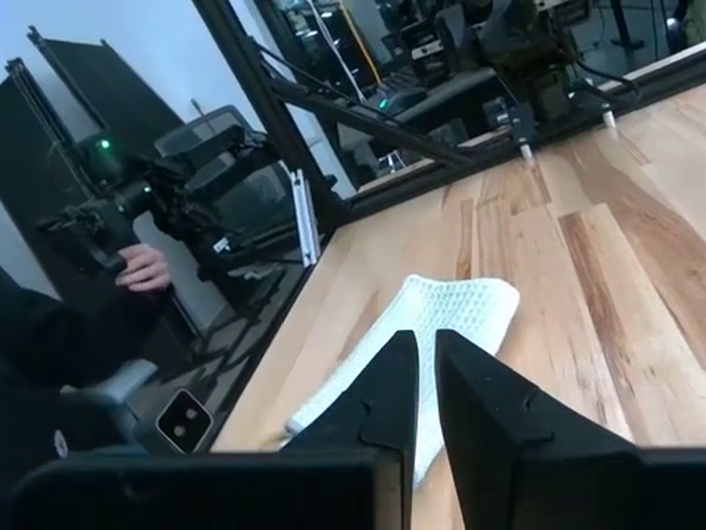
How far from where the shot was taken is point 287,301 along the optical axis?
60.0 centimetres

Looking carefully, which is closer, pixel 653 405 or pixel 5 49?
pixel 653 405

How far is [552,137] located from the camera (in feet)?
2.025

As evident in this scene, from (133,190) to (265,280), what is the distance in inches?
76.31

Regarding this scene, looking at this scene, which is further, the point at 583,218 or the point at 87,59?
the point at 87,59

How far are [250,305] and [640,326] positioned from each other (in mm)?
2471

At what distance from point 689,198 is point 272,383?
393 mm

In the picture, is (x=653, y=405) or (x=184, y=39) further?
(x=184, y=39)

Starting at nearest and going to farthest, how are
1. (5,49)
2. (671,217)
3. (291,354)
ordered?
(671,217) → (291,354) → (5,49)

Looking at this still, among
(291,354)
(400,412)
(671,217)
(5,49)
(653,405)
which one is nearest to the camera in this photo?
(400,412)

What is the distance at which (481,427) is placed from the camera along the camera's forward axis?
6.9 centimetres

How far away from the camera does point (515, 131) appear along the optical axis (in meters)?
0.633

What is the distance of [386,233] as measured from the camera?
0.639 meters

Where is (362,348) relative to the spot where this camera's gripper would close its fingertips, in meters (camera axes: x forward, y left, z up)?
(0.291, 0.009, -0.051)

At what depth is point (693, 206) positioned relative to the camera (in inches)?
14.15

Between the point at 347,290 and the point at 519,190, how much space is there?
0.232 metres

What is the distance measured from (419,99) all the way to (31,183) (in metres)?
2.033

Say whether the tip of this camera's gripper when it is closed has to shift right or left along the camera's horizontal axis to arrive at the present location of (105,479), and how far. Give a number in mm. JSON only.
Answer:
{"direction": "left", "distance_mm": 35}

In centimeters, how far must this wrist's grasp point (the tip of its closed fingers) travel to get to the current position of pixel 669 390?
20.4

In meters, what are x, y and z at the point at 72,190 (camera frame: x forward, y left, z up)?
(0.700, 0.398, 0.106)

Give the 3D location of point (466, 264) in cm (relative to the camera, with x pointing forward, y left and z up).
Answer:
(46.0, -11.2, 0.1)

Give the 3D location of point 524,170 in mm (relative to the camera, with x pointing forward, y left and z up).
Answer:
(592, -218, 120)

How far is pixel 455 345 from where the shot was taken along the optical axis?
94mm

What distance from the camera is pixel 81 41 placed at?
237.8 cm

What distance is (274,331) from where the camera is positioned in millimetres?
539

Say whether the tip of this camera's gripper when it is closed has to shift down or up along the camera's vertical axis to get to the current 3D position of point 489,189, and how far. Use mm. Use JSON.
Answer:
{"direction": "up", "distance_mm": 115}

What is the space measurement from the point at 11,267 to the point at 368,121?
2.352 m
